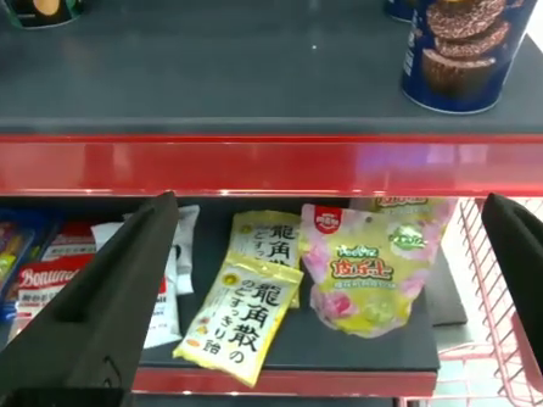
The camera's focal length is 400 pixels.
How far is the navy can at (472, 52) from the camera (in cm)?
22.7
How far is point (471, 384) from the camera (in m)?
0.974
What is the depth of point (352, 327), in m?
0.586
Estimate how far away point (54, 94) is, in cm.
27.3
